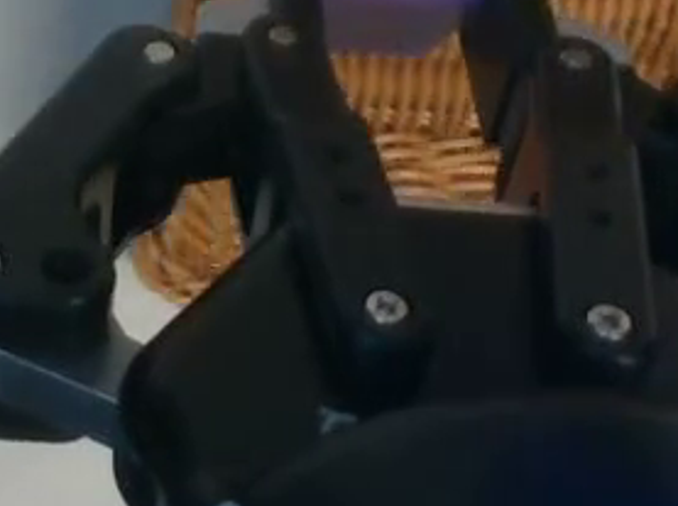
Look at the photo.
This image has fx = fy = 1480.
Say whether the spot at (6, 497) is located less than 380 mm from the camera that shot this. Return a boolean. false
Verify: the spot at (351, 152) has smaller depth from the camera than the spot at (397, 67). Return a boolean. true
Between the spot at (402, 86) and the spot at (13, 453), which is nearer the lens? spot at (402, 86)
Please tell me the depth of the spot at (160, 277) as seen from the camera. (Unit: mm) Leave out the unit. 390
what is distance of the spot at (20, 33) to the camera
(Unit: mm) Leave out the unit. 414
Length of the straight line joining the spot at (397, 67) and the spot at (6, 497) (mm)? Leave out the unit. 231
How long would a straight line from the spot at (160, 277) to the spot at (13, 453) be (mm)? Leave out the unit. 168
